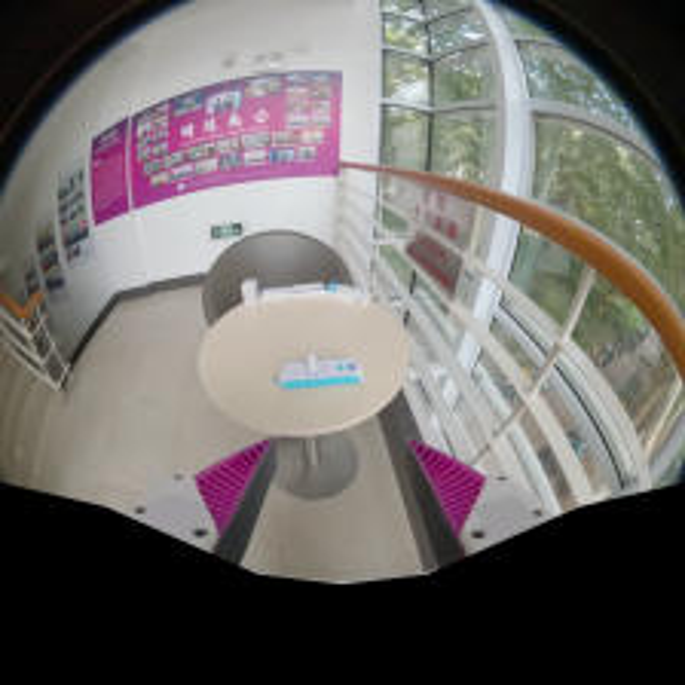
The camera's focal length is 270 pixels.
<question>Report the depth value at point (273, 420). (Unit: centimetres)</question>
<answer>53.3 cm</answer>
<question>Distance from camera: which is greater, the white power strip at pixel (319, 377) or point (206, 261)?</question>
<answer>point (206, 261)</answer>
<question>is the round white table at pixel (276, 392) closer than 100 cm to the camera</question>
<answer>yes</answer>
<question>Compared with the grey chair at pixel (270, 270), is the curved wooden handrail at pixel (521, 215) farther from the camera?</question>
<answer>no</answer>
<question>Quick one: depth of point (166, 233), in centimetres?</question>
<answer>220.6 cm</answer>
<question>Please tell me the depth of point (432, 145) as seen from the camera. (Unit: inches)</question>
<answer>85.2 in</answer>
